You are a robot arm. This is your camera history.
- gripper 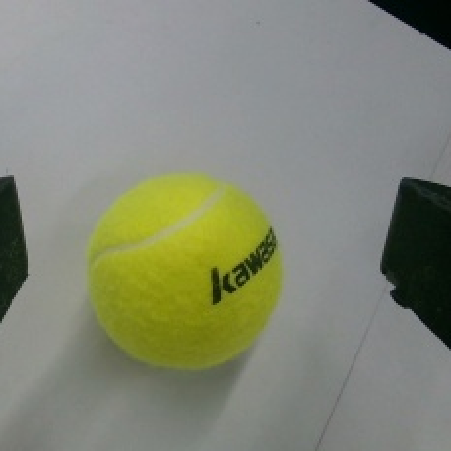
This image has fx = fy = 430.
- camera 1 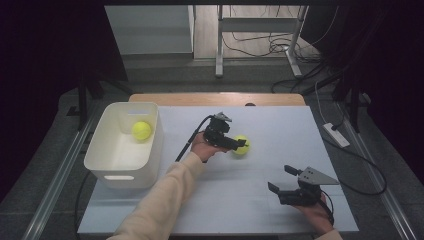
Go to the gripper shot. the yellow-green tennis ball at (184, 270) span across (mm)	61
